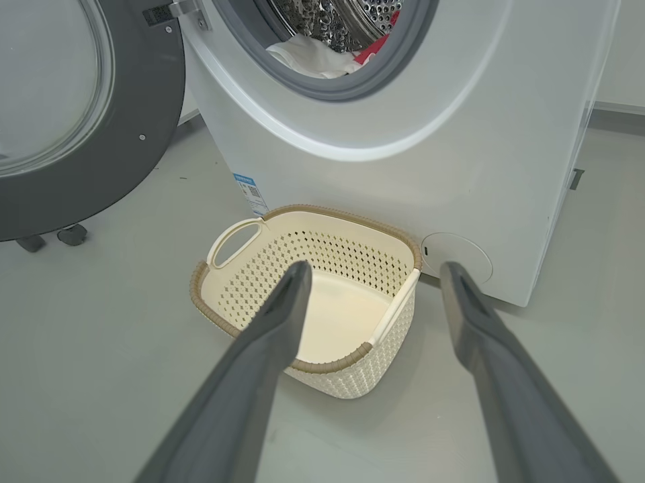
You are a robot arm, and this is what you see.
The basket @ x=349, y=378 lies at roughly 40.8 cm from the camera.
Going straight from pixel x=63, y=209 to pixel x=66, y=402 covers 33.2 cm.
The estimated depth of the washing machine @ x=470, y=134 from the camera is 35.7 cm.
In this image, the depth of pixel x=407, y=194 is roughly 46.9 cm.
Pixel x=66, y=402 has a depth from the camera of 57.1 cm.
